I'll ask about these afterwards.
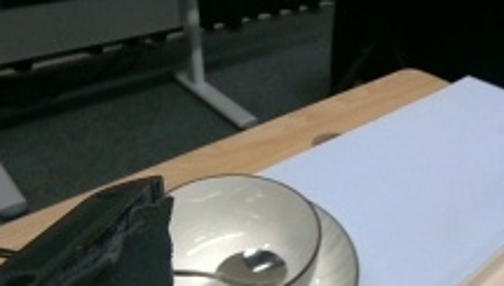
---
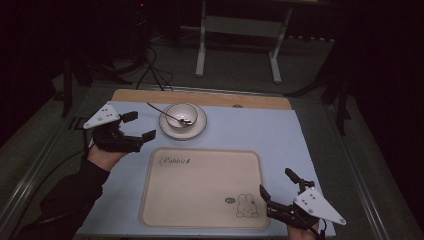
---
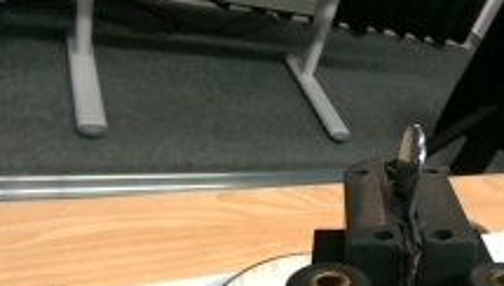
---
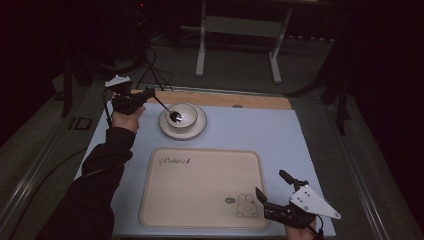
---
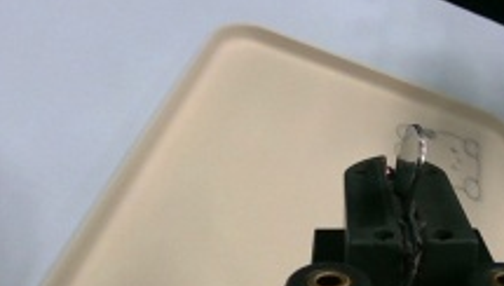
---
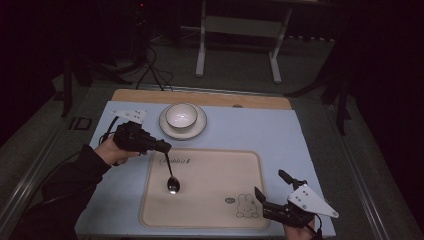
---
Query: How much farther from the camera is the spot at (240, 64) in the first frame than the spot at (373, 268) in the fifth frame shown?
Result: 218.6 centimetres
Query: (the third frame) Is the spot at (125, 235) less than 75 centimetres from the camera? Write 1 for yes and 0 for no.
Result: 1
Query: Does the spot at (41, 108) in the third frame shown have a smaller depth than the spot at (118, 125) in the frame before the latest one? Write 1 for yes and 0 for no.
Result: 0
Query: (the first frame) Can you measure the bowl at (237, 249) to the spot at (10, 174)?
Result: 142.6 centimetres
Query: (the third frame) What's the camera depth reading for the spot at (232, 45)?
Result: 203.1 centimetres
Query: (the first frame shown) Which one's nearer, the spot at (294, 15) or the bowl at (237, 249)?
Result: the bowl at (237, 249)
